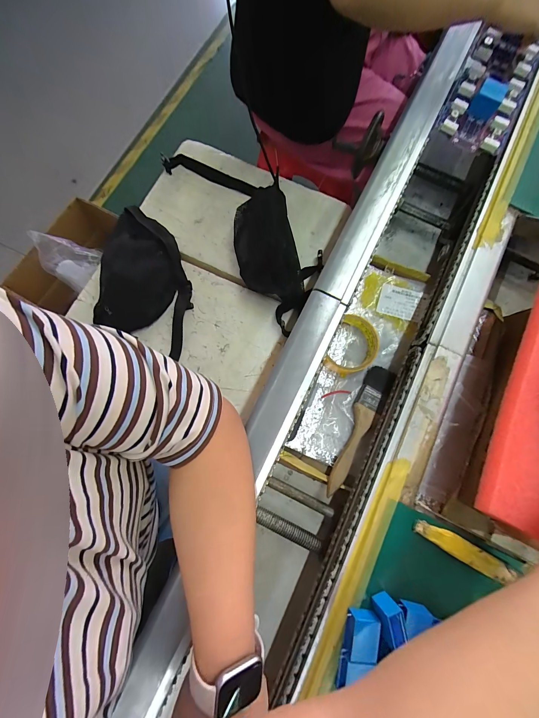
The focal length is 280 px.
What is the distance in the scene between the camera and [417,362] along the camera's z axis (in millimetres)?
358

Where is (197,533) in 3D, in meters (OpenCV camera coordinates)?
(-0.065, 0.158, 0.254)

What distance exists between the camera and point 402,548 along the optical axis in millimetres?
303

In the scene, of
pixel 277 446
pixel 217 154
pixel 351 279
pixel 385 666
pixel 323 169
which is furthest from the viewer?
pixel 323 169

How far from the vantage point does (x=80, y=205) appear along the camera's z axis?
747 mm

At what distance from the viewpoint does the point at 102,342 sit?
0.209 meters

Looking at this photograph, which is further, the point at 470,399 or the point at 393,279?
the point at 393,279

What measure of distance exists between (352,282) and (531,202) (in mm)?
291

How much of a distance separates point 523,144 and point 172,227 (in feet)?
2.056

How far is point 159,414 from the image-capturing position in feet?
0.743

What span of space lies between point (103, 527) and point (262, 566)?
0.276 metres

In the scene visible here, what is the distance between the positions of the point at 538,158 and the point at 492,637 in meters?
0.593

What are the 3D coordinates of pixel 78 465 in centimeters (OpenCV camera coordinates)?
(-13.6, 7.6, 20.0)

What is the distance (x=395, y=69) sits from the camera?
2.382 feet

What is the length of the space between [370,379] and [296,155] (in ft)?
2.133

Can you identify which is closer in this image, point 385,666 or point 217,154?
point 385,666

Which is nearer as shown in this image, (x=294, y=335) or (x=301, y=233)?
(x=294, y=335)

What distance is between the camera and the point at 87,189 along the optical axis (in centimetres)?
112.6

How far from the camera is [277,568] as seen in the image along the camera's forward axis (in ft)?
1.298

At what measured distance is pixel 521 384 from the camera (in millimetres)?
314

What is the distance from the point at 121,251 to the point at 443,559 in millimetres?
662

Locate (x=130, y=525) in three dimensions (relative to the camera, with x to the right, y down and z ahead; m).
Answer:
(-0.120, 0.144, 0.243)

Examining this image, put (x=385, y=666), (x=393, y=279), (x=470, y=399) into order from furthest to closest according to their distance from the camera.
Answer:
(x=393, y=279), (x=470, y=399), (x=385, y=666)
